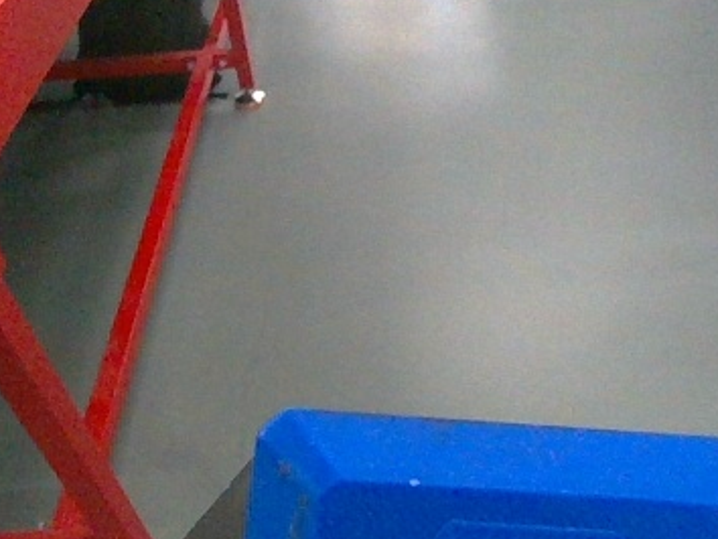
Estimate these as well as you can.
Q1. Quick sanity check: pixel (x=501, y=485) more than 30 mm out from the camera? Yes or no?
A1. Yes.

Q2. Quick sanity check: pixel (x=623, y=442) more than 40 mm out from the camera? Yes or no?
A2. Yes.

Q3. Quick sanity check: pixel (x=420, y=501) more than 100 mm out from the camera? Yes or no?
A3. No.

